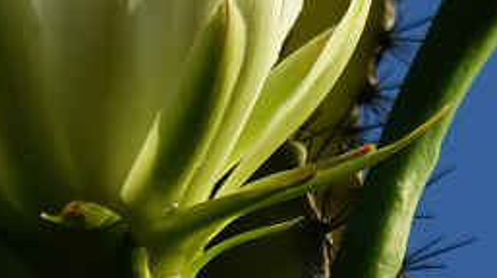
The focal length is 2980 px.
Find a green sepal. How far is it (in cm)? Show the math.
Pixel: (273, 194)
Endpoints: (147, 242), (439, 120)
Apparent span = √((439 - 147)² + (242 - 120)²) = 316 px
Real span ≈ 4.8 cm
Distance from the camera = focal length × real span / apparent span = 2980 × 4.8 / 316 = 45.3 cm
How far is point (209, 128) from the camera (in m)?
0.446
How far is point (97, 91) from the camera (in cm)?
44.4
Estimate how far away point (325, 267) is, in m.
0.539
